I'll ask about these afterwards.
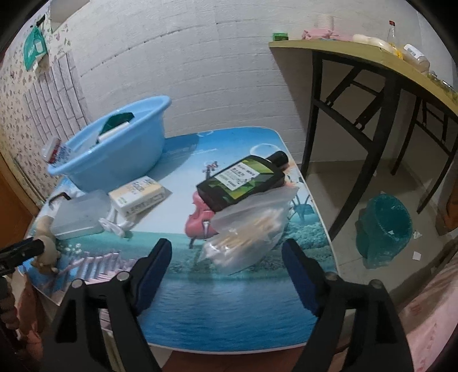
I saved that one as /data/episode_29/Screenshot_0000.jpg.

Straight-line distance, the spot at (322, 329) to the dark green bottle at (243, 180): 0.165 metres.
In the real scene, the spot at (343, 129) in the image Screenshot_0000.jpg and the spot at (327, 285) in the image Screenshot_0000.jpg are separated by 1.025 metres, point to point.
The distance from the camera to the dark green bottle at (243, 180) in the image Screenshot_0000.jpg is 0.192 metres.
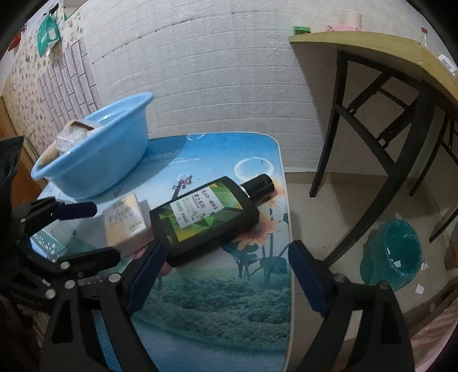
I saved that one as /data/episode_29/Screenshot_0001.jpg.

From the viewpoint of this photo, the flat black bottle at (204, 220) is 0.144 metres away.
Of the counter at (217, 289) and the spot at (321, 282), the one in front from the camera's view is the spot at (321, 282).
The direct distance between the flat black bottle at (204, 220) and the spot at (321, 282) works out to 0.102 metres.
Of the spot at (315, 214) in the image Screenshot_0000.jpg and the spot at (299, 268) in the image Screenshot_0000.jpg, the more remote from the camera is the spot at (315, 214) in the image Screenshot_0000.jpg.
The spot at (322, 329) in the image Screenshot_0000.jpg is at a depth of 0.040 metres.
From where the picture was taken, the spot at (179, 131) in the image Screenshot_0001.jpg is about 0.785 metres away.
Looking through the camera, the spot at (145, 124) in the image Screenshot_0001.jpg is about 0.249 metres away.
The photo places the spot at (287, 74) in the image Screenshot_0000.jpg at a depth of 0.600 metres.
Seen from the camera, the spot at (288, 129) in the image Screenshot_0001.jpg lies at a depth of 0.713 metres.
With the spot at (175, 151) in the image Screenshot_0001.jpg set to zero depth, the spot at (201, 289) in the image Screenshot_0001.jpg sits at -0.152 metres.
